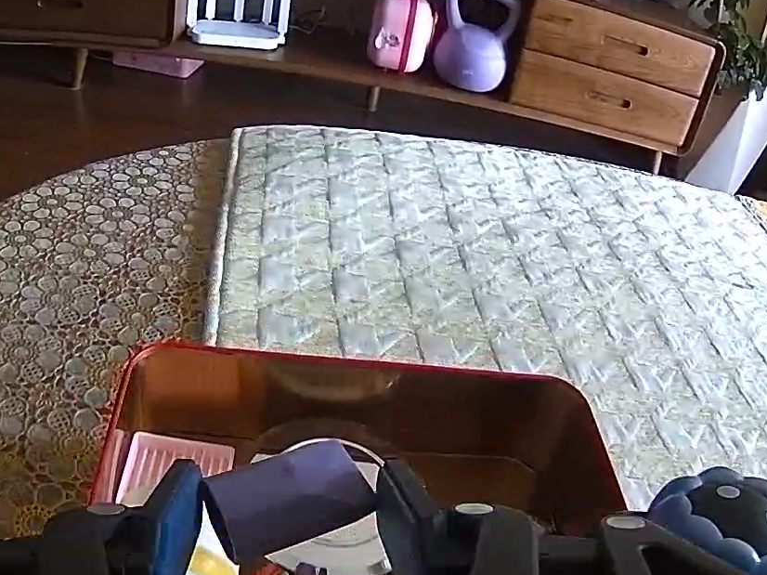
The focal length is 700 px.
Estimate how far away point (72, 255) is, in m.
0.401
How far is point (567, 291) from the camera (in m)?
0.426
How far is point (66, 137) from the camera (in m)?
1.517
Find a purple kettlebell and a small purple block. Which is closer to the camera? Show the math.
Purple kettlebell: at (469, 53), depth ≈ 152.2 cm
Small purple block: at (304, 493), depth ≈ 14.2 cm
Depths: 14.2 < 152.2
Closer: small purple block
